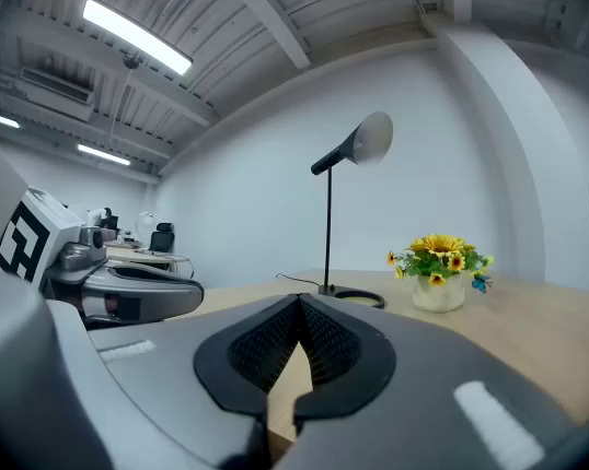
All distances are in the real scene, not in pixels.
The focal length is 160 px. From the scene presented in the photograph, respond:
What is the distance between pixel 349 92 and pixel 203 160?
221.3cm

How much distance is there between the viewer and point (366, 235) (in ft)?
3.299

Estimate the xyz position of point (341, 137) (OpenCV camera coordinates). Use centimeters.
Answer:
(37.2, -77.2, 114.5)

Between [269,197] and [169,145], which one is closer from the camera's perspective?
[269,197]

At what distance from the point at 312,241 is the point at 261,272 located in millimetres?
572

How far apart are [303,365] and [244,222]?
1.530m

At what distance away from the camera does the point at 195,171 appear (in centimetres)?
229.9

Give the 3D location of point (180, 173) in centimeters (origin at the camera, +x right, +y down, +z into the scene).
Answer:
(-219.6, -112.6, 265.5)

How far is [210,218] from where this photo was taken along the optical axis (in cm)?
193.7

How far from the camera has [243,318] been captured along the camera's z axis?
74 mm

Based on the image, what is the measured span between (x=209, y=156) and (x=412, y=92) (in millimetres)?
2550

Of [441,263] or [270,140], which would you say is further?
[270,140]

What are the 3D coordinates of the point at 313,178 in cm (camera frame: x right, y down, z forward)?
(15.1, -44.2, 124.3)

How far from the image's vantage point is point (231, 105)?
197.0cm

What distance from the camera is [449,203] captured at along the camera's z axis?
756mm

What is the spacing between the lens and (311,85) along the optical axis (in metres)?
1.326

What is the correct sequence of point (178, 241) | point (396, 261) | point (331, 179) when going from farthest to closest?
point (178, 241)
point (331, 179)
point (396, 261)

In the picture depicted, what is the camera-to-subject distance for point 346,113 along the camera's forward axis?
1.131 meters

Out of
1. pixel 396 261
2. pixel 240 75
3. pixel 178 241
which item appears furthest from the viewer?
pixel 178 241

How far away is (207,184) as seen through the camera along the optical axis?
2.059m

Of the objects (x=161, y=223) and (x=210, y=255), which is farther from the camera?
(x=161, y=223)

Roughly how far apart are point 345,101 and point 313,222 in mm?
1124

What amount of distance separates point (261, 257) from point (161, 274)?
4.393 feet
